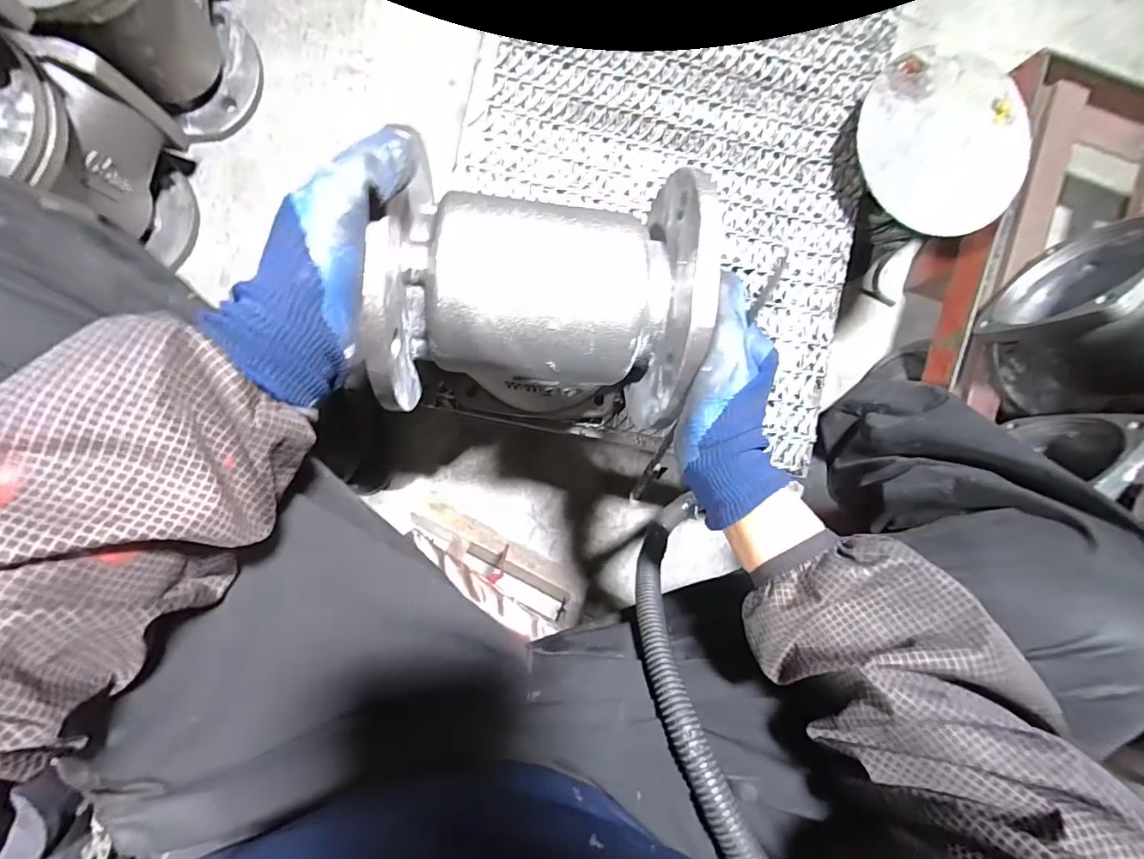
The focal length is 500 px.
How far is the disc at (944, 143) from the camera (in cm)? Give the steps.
Edge pixels: (940, 50), (940, 238)
True size ≈ 17.1 cm
Size in the image = 238 − 50 = 188 px
Distance = focal length × true size ÷ size in the image = 500 × 17.1 ÷ 188 = 45.5 cm
